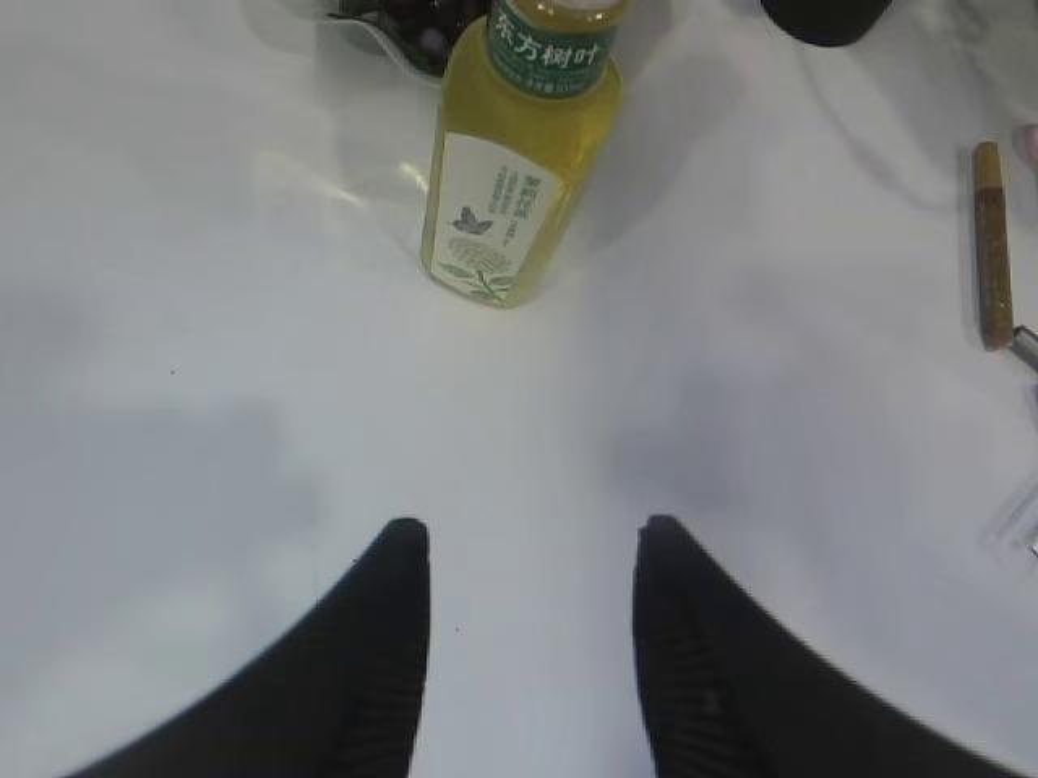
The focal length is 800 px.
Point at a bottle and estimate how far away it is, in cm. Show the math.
Pixel: (519, 162)
Opposite edges: (435, 134), (595, 159)
Apparent size = sqrt((595 - 435)**2 + (159 - 134)**2) = 162 px
Real size ~ 5.8 cm
Distance = focal length * real size / apparent size = 800 * 5.8 / 162 = 28.6 cm
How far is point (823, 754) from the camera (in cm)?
6.4
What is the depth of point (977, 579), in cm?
38.9
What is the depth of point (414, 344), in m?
0.377
